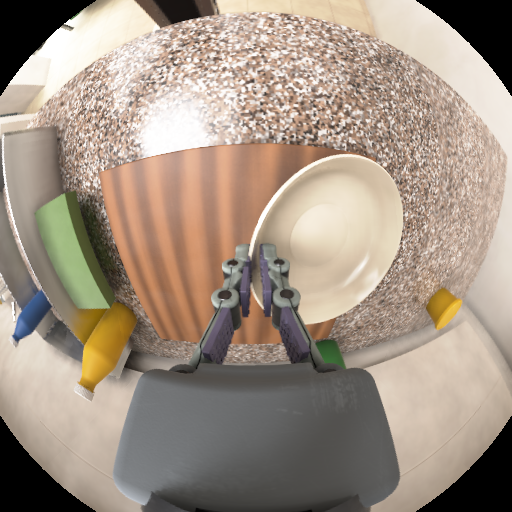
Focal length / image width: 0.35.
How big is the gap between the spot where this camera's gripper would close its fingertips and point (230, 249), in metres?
0.080

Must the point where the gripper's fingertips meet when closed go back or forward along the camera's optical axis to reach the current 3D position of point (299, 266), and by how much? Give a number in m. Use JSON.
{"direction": "forward", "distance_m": 0.062}

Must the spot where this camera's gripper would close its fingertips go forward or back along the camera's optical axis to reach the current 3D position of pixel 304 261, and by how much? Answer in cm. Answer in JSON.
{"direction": "forward", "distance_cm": 6.2}

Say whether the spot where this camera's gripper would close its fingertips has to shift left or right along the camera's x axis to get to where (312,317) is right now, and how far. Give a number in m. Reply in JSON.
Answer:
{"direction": "right", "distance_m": 0.066}

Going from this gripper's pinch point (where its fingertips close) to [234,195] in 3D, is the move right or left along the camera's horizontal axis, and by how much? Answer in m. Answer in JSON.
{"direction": "left", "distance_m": 0.023}

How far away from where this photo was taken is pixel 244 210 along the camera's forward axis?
7.46 inches

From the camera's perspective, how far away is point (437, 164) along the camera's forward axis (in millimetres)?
156

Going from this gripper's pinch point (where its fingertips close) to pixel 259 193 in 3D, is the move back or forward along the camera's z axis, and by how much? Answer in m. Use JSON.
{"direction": "forward", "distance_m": 0.041}

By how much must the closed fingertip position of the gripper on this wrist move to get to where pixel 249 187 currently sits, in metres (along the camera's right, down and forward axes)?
(-0.007, -0.078, 0.037)

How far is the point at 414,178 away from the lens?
0.572ft

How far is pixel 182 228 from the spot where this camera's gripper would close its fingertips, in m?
0.110

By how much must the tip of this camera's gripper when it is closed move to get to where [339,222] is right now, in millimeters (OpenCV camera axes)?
(93, -45, 46)

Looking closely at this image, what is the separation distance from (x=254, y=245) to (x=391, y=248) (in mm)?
170

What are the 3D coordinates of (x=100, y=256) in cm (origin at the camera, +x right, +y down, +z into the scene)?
(-26.3, 0.1, 22.8)

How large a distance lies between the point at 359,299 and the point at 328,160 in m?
0.172

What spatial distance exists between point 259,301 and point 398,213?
0.567 ft

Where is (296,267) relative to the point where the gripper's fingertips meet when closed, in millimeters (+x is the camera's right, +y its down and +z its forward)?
(45, 5, 60)

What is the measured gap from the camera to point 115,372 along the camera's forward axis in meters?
0.255

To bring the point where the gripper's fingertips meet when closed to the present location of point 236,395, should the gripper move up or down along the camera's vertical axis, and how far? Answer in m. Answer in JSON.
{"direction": "down", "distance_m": 0.029}

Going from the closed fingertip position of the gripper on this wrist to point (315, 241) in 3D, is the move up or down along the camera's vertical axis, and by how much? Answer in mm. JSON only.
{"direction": "up", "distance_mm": 24}
